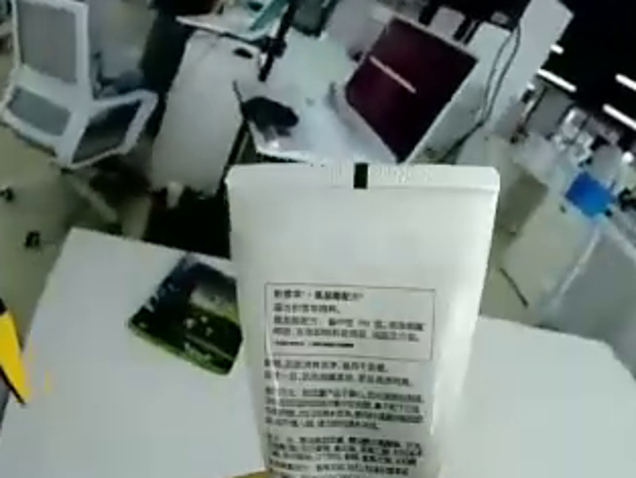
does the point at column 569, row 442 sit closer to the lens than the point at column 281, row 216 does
no

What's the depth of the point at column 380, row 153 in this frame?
712 millimetres

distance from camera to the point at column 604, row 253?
967 millimetres

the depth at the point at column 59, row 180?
1725 millimetres

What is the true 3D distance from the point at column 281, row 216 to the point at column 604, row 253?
1166 millimetres

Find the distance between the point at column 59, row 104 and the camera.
1207 millimetres

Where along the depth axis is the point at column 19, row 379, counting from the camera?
174 millimetres

